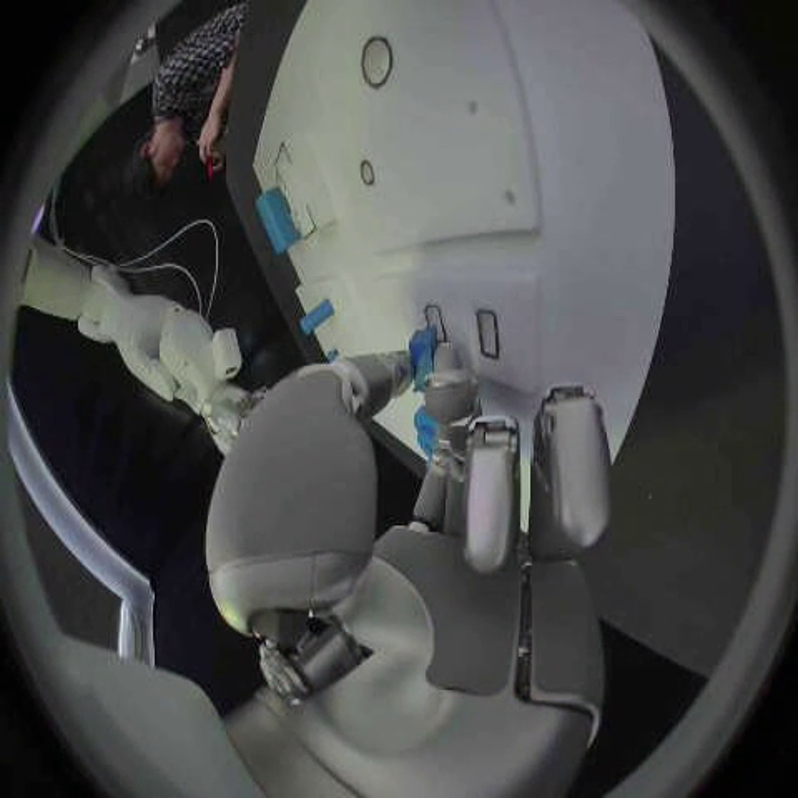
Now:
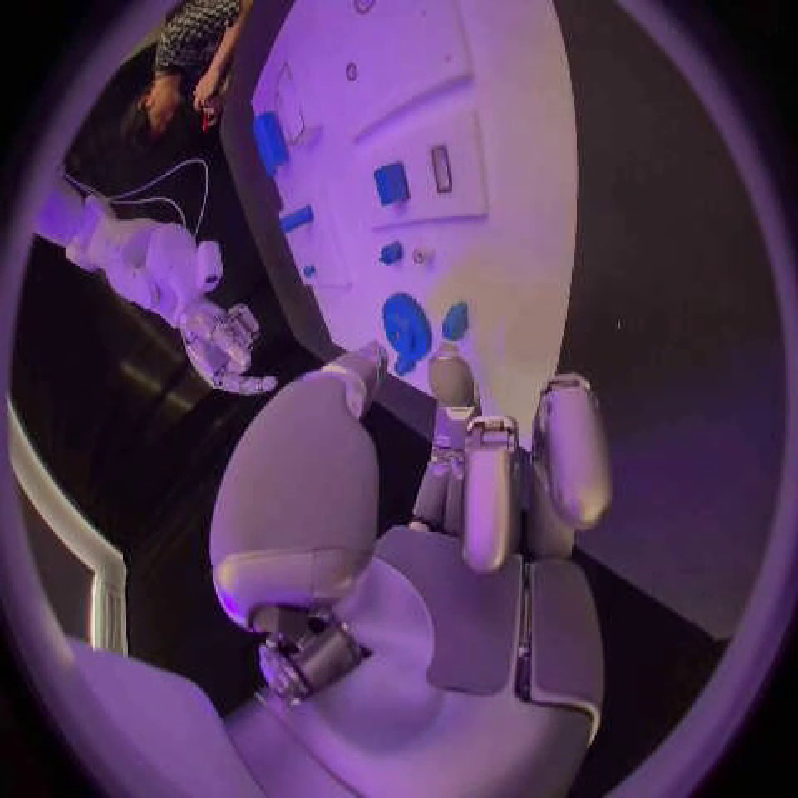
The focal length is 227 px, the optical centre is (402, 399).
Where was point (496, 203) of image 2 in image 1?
[548, 381]
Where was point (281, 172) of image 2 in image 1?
[294, 249]
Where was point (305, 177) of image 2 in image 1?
[321, 269]
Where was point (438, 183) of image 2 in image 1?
[482, 346]
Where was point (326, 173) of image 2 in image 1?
[346, 277]
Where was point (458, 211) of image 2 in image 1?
[504, 380]
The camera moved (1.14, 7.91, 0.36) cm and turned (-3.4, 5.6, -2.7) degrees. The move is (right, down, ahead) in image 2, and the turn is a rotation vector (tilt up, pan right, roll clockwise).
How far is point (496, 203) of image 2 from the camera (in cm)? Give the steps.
Same point in image 1: (548, 381)
Lens distortion: too large to triangulate
Estimated depth ≈ 10.4 cm
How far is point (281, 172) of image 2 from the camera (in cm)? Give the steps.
Same point in image 1: (294, 249)
Lens distortion: too large to triangulate
Estimated depth ≈ 23.2 cm
